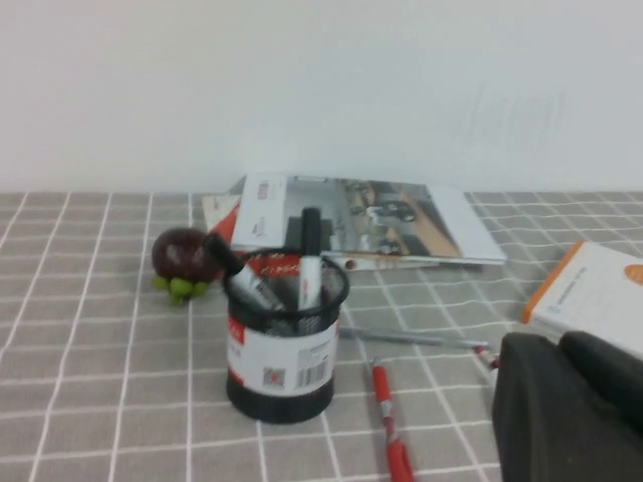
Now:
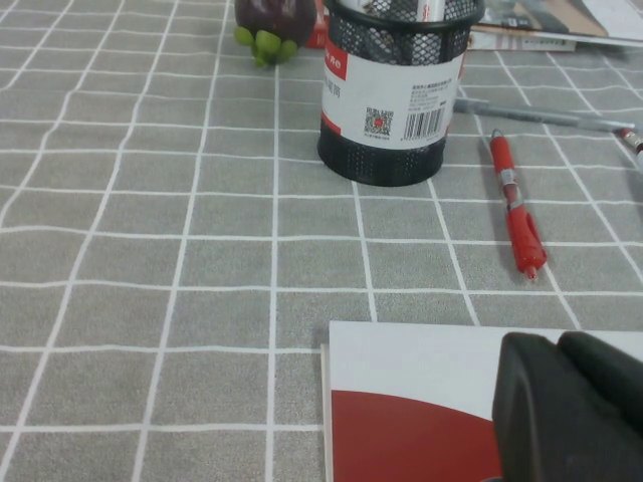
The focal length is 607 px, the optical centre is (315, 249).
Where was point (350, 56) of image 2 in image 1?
[247, 329]
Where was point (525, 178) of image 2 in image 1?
[402, 403]
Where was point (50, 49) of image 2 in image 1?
out of view
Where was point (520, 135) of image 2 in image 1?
[397, 358]
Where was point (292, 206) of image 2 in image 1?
[204, 455]
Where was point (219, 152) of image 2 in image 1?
[138, 403]
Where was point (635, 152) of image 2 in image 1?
[489, 368]
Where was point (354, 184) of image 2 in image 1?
[258, 424]
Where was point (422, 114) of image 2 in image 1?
[309, 369]
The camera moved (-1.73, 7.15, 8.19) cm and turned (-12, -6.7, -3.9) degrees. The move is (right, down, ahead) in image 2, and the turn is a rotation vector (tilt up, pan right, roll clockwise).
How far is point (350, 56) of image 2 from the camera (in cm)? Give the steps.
Match in image 1: (247, 329)
Lens distortion: small
Corrected for the turn = (247, 329) rotated by (12, 6.7, 3.9) degrees = (318, 199)
Parallax in y = 199 - 56 = 143 px
Pixels from centre = 199 - 249 = -50 px
Depth = (focal length · move down - pixels from centre · move ahead) / parallax = (607 · 7.15 - (-50) · 8.19) / 143 = (4340.05 - (-409.5)) / 143 = 4749.55 / 143 = 33.2 cm
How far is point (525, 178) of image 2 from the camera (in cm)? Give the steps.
Match in image 1: (402, 403)
Lens distortion: small
Corrected for the turn = (402, 403) rotated by (12, 6.7, 3.9) degrees = (466, 282)
Parallax in y = 282 - 178 = 104 px
Pixels from centre = 282 - 249 = 33 px
Depth = (focal length · move down - pixels from centre · move ahead) / parallax = (607 · 7.15 - 33 · 8.19) / 104 = (4340.05 - 270.27) / 104 = 4069.78 / 104 = 39.1 cm
